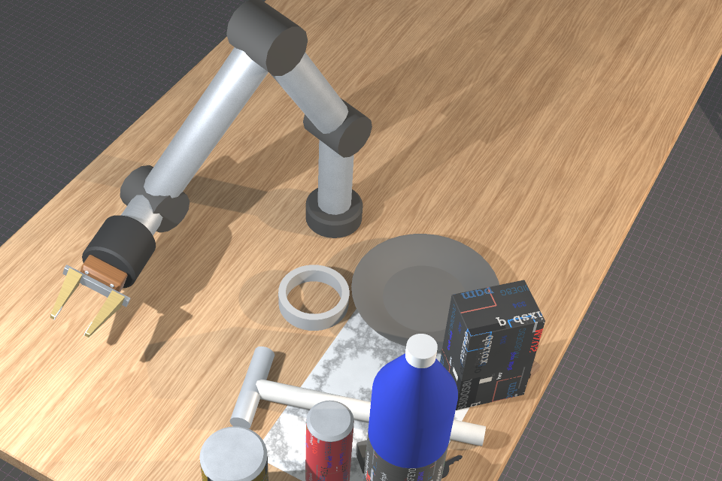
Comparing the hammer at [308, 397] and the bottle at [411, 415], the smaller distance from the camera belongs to the bottle.
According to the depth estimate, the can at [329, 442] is one hundred fifteen centimetres from the camera.
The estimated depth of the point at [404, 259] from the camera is one hundred forty-nine centimetres.
